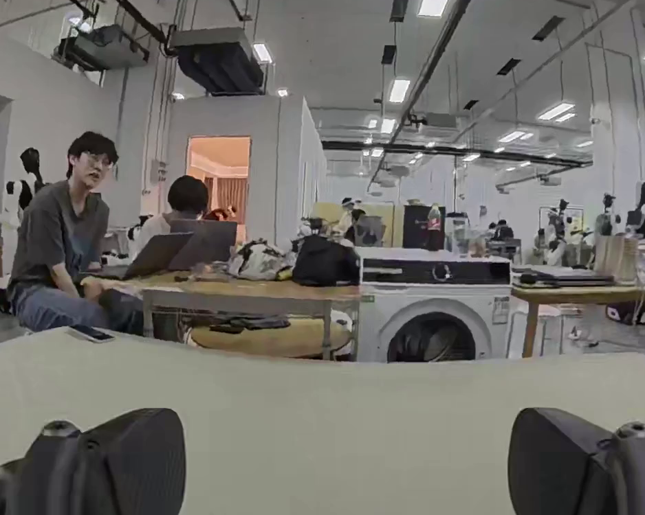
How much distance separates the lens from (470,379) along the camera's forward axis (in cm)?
96.3

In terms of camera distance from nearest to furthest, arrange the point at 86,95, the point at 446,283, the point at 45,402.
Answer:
1. the point at 45,402
2. the point at 446,283
3. the point at 86,95

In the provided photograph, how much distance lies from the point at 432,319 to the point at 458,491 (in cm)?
97.9

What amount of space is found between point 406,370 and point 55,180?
535.4cm

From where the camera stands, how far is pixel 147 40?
5.29 meters

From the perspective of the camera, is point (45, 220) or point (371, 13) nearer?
point (45, 220)

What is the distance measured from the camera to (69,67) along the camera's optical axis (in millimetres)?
4770

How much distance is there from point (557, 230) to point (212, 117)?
6.14m

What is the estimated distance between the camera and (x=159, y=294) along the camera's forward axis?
4.960 feet

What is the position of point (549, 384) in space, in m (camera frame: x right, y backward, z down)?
(0.583, -0.877, 0.341)

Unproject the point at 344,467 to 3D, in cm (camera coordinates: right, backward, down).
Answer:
(3.1, -57.2, 33.8)

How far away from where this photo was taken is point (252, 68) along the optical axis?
554.8 centimetres

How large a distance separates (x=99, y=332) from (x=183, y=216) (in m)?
0.86

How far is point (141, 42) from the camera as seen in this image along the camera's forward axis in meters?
5.22

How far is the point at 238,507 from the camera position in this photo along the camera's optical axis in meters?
0.46

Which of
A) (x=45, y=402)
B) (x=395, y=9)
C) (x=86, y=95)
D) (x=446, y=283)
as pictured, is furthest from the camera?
(x=395, y=9)

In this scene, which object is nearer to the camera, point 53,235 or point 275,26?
point 53,235

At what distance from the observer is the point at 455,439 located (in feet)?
2.15

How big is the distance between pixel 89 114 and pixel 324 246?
5506 millimetres

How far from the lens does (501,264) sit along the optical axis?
1390mm

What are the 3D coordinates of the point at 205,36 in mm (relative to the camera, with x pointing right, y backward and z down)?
(-1620, -4613, -2980)

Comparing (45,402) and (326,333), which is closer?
(45,402)

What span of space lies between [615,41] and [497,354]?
7071 mm
